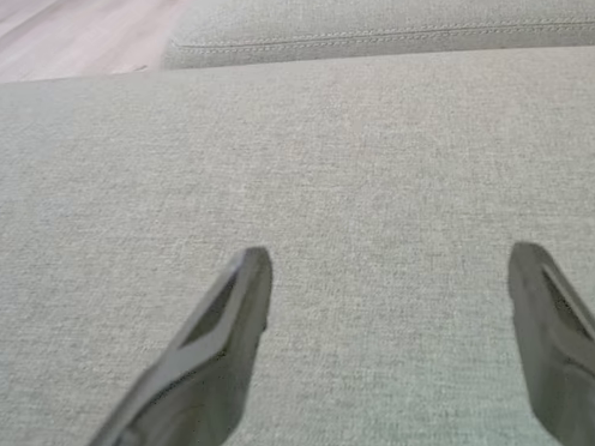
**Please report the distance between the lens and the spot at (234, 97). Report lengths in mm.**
It's roughly 342 mm from the lens.

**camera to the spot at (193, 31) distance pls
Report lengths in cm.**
58.8 cm, roughly.

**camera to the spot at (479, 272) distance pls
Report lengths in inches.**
It's 7.6 in away.

